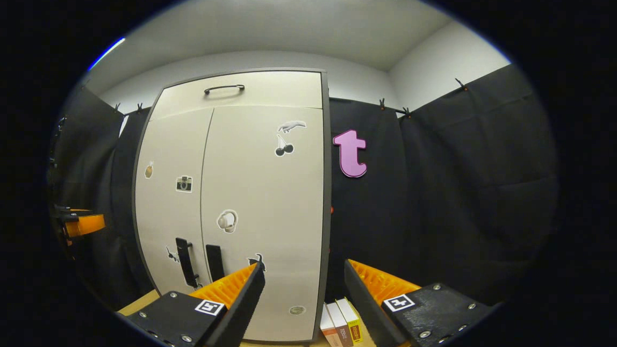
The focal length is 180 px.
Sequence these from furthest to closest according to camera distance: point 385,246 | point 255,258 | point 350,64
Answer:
point 350,64 > point 385,246 > point 255,258

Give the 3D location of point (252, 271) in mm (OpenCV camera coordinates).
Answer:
(-46, 93, 117)

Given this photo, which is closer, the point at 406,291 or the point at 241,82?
the point at 406,291

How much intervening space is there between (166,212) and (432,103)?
1.494 m

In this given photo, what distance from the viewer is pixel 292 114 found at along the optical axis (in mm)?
374

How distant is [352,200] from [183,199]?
2.691ft

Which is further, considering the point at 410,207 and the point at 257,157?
the point at 410,207

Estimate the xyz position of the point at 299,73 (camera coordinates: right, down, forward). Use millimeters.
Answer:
(-22, -317, 407)

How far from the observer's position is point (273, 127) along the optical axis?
0.360 metres

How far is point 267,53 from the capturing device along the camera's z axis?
1531 millimetres

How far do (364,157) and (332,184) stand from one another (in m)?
0.275

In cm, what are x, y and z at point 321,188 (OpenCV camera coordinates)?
(2.6, 3.6, 35.6)

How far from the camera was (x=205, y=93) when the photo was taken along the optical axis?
348 mm

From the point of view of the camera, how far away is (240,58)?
143.0cm

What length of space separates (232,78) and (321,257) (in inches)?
21.86

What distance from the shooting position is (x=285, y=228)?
0.328 metres

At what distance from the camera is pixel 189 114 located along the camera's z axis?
0.329 metres

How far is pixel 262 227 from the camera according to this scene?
318mm

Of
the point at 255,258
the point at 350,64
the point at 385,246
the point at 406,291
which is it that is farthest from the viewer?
the point at 350,64

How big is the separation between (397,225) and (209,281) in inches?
39.48

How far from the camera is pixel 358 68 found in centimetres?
182.3

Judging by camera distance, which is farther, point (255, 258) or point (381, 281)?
point (255, 258)

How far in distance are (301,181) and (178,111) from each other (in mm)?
378
